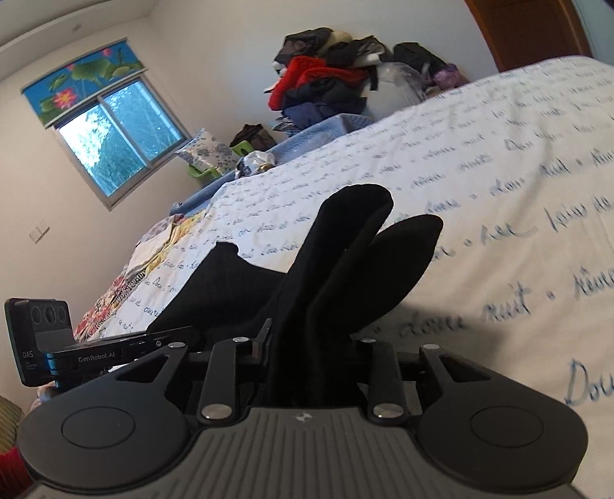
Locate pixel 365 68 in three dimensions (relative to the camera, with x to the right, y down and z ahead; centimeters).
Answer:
(41.8, -128.1, 175.4)

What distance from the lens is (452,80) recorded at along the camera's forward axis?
1579 millimetres

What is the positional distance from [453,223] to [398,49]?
221.6cm

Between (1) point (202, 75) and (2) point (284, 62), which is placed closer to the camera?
(2) point (284, 62)

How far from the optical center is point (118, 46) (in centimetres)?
212.7

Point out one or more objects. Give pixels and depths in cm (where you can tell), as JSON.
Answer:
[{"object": "bed", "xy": [502, 172], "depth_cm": 24.8}, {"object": "window", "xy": [112, 141]}, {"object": "pants", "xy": [346, 262]}]

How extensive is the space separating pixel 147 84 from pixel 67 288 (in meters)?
2.204

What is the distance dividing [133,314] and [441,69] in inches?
86.84

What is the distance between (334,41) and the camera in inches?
70.98

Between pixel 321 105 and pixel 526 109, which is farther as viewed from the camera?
pixel 321 105

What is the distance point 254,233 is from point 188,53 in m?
3.141

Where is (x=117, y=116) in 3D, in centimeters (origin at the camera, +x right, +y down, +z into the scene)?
(-187.0, -134.6, 223.3)

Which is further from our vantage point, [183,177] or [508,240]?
[183,177]

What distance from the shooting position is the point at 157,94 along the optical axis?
250.2 centimetres

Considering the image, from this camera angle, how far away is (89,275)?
1.864 m

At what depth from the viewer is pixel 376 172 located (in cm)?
42.7

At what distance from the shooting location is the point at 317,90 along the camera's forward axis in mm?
1692

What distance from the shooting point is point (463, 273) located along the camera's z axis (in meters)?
0.201
